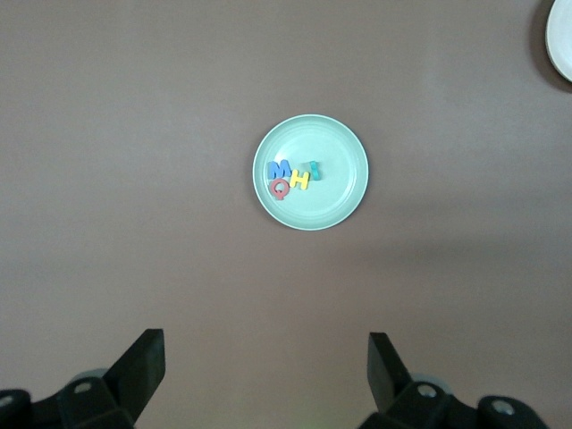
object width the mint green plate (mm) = 200
